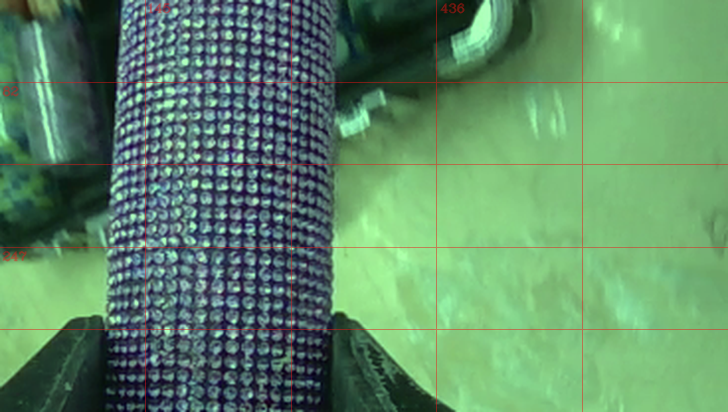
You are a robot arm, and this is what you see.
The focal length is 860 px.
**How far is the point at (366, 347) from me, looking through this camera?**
5.2 inches

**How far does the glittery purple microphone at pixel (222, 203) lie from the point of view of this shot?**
5.1 inches

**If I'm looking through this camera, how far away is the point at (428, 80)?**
11.3 inches

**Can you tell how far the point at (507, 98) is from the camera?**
11.9 inches

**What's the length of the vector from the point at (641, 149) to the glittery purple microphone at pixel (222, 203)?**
7.2 inches

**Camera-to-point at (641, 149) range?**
10.9 inches

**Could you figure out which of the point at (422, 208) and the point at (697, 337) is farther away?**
the point at (422, 208)

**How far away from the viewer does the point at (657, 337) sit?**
10.8 inches

